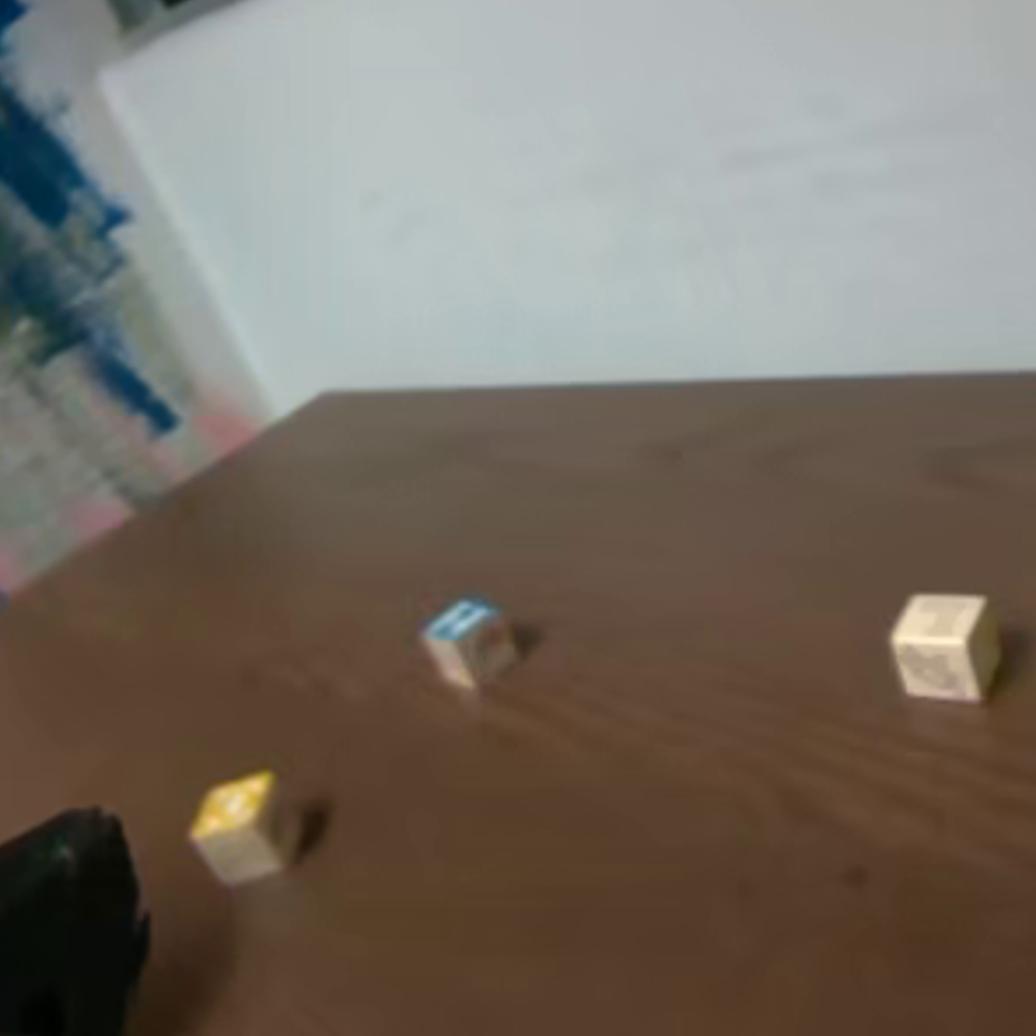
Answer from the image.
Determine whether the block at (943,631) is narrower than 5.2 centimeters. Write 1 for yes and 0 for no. 1
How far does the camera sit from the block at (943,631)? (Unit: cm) 42.6 centimeters
